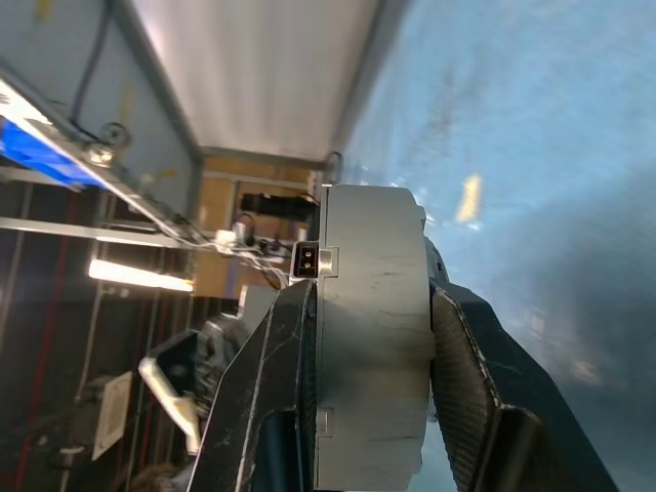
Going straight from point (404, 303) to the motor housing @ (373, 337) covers 1.0 cm.
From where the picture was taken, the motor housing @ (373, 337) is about 8.4 cm away.
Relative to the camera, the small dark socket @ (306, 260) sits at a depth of 10.0 cm.
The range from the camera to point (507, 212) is 19.4 cm.
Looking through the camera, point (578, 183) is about 14.7 cm away.
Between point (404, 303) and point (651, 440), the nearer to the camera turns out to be point (404, 303).
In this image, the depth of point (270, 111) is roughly 103.0 cm.
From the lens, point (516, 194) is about 18.9 cm away.
